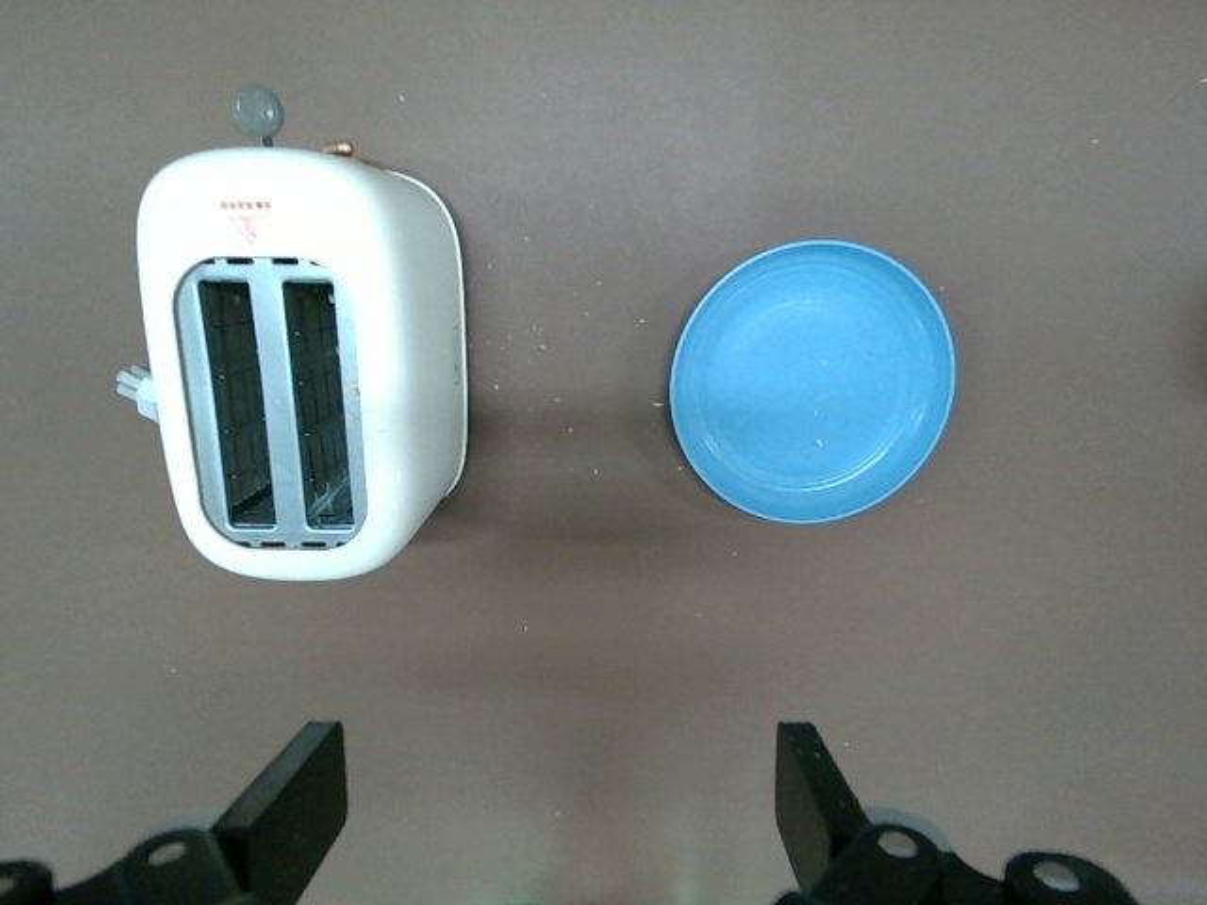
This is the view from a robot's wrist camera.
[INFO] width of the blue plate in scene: 195 millimeters
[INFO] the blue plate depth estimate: 516 millimeters
